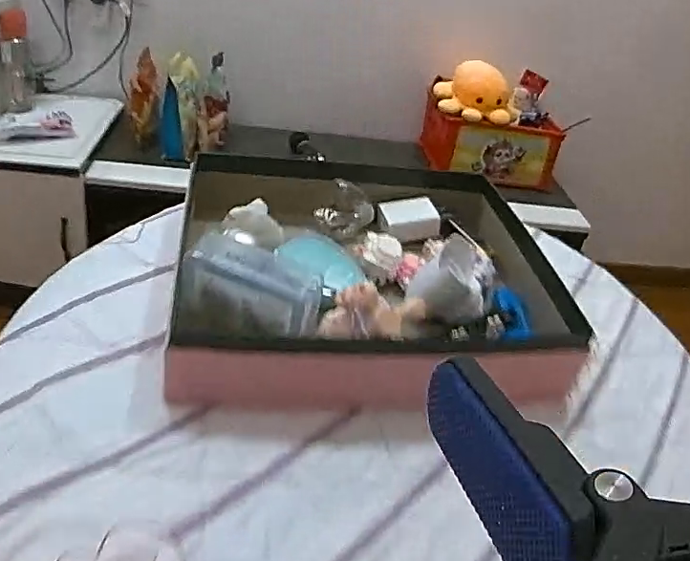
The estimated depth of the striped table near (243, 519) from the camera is 29 centimeters.
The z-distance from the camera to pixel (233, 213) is 45 centimeters.
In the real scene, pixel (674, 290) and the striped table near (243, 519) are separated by 215 centimeters, point to point.
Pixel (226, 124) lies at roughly 134 centimeters from the camera.
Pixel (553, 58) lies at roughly 149 centimeters from the camera.
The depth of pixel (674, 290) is 200 centimeters.
